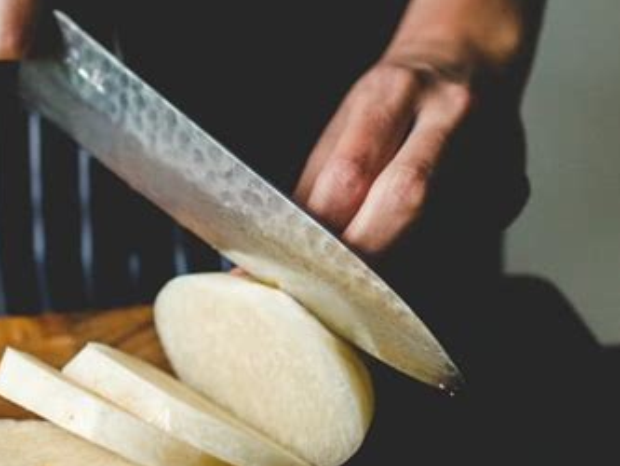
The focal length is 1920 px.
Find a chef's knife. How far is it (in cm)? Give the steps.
Location: (226, 202)
Edges: (28, 60), (457, 384)
Span in the image = sqrt((457 - 28)^2 + (384 - 60)^2) = 538 px
Real span: about 20.5 cm
Distance from the camera = focal length * real span / span in the image = 1920 * 20.5 / 538 = 73.2 cm
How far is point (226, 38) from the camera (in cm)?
91.2
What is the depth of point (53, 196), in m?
0.932
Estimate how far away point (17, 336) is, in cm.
81.6
